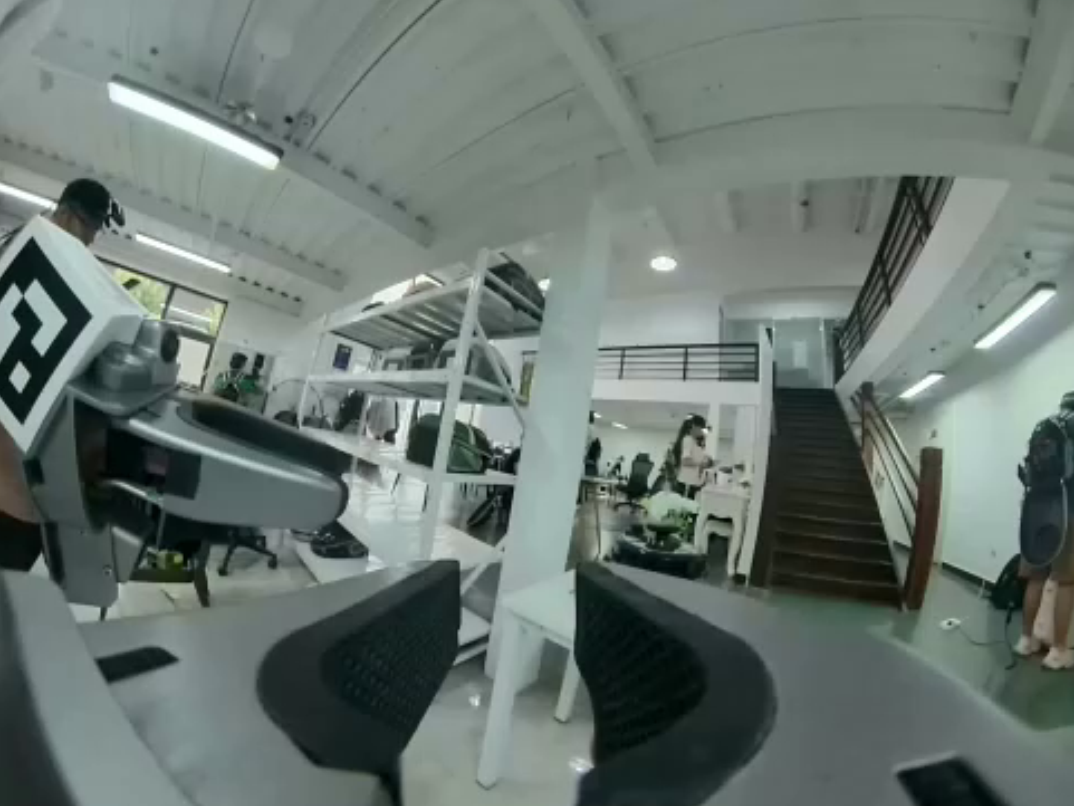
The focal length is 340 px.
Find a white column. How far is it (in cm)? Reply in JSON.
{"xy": [554, 420], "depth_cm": 157.6}
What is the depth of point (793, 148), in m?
1.077
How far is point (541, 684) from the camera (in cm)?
146.1
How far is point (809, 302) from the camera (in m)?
6.001
